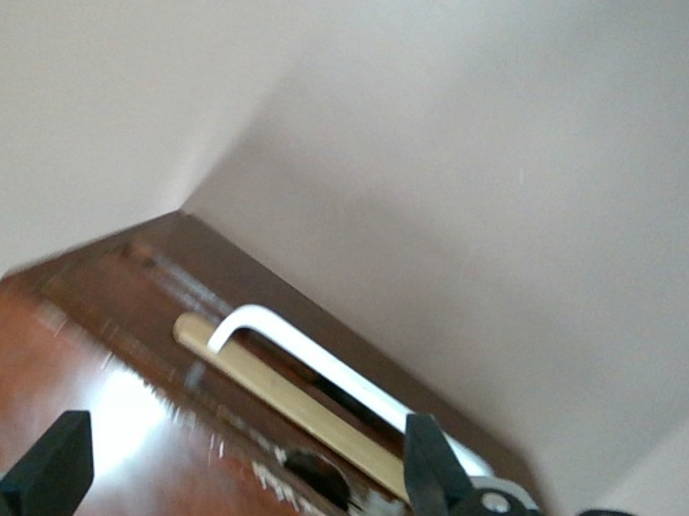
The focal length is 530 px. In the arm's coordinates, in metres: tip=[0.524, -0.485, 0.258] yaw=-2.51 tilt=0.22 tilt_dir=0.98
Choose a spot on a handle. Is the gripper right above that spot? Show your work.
Handle: pixel (319, 352)
Spot straight below the gripper: (339, 265)
Offset right in the image ≈ 0.006 m (measured in the arm's xy plane; from this camera angle, the point appears left of the landing spot)
Offset up in the image ≈ -0.013 m
Image right, in the arm's axes = (cos(yaw), sin(yaw)) = (cos(-2.51), sin(-2.51)) = (-0.807, -0.590)
Image up, in the arm's axes = (-sin(yaw), cos(yaw)) = (0.590, -0.807)
Move = offset right * image right + offset up * image up = 0.006 * (-0.807, -0.590) + (-0.013) * (0.590, -0.807) = (-0.013, 0.007) m
Target = tip + move = (0.524, -0.485) + (-0.013, 0.007) = (0.511, -0.478) m
Length of the move = sqrt((-0.013)^2 + 0.007^2) = 0.015 m
Lined up (within 0.02 m)? 0.015 < 0.02, so yes
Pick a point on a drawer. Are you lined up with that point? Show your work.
Drawer: pixel (181, 482)
Spot straight below the gripper: (339, 265)
Offset right in the image ≈ -0.047 m
Offset up in the image ≈ -0.056 m
Image right, in the arm's axes = (cos(yaw), sin(yaw)) = (cos(-2.51), sin(-2.51)) = (-0.807, -0.590)
Image up, in the arm's axes = (-sin(yaw), cos(yaw)) = (0.590, -0.807)
Move = offset right * image right + offset up * image up = -0.047 * (-0.807, -0.590) + (-0.056) * (0.590, -0.807) = (0.005, 0.073) m
Target = tip + move = (0.524, -0.485) + (0.005, 0.073) = (0.529, -0.412) m
Length of the move = sqrt(0.005^2 + 0.073^2) = 0.073 m
Lined up (within 0.02 m)? 0.073 >= 0.02, so no
